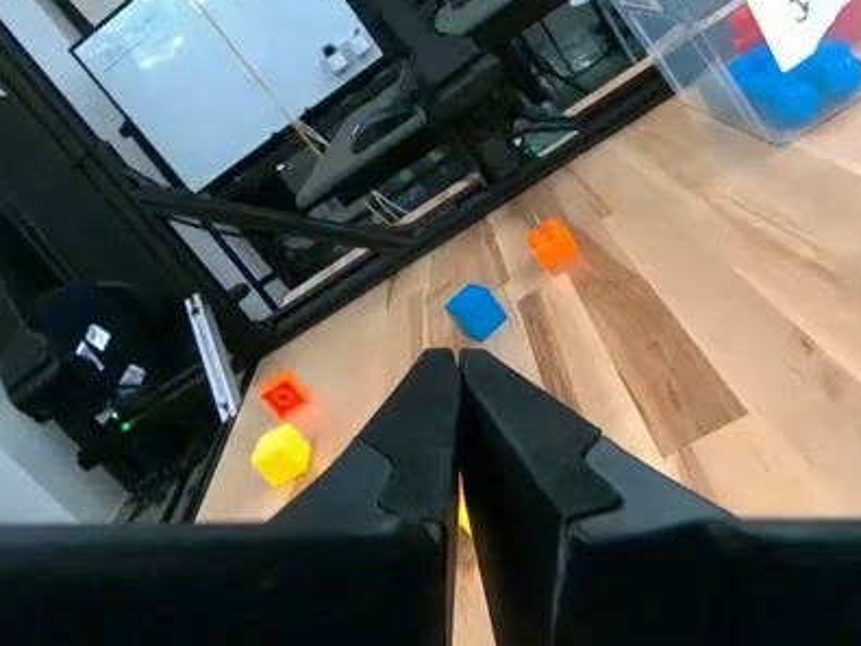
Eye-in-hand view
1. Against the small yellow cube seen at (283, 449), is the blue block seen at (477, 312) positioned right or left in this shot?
Right.
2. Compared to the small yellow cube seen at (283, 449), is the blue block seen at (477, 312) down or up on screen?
Up.
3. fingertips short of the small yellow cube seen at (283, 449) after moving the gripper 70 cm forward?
Nope.
